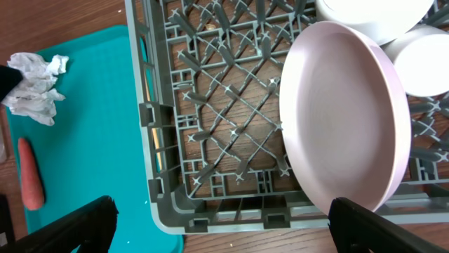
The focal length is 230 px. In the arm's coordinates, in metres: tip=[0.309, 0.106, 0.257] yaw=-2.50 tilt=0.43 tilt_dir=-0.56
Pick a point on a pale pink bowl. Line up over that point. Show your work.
Pale pink bowl: pixel (345, 114)
Going straight down, the gripper lands at: (251, 144)
Gap right in the picture ≈ 0.095 m
Gap up in the picture ≈ 0.043 m
Picture right, in the arm's axes = (cos(yaw), sin(yaw)) = (cos(-2.50), sin(-2.50)) = (-0.801, -0.598)
Picture up, in the arm's axes = (-sin(yaw), cos(yaw)) = (0.598, -0.801)
Move = gap right × picture right + gap up × picture up = 0.095 × (-0.801, -0.598) + 0.043 × (0.598, -0.801) = (-0.050, -0.091) m
New position = tip + move = (0.309, 0.106) + (-0.050, -0.091) = (0.259, 0.015) m
Distance to move = √((-0.050)² + (-0.091)²) = 0.104 m
Already lined up (within 0.02 m)? 0.104 ≥ 0.02, so no
